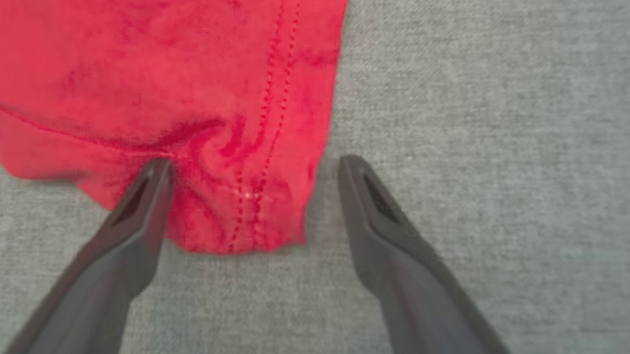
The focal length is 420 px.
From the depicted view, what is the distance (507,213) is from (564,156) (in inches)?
0.74

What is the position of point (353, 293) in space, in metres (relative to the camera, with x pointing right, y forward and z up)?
(0.008, 0.101, -0.026)

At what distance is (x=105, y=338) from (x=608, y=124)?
116 millimetres

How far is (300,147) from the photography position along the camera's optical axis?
0.103 meters

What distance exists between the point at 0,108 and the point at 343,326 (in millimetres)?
101

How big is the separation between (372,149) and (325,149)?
1.1 centimetres

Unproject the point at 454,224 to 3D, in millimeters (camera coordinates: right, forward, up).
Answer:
(31, 103, -10)

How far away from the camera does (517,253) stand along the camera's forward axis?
0.102 meters

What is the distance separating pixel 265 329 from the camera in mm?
100

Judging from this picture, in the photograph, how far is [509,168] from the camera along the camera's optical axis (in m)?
0.104

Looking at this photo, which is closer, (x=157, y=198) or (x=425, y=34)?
(x=157, y=198)

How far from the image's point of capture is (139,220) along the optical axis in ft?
0.264

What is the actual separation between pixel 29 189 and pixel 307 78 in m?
0.080

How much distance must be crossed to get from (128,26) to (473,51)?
88mm

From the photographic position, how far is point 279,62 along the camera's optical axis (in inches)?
4.22

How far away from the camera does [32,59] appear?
92 mm

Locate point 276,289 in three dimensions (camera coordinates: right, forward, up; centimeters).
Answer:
(-0.9, 10.0, -2.6)

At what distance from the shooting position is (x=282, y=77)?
10.6 cm

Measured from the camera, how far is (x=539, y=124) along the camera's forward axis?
10.6 cm
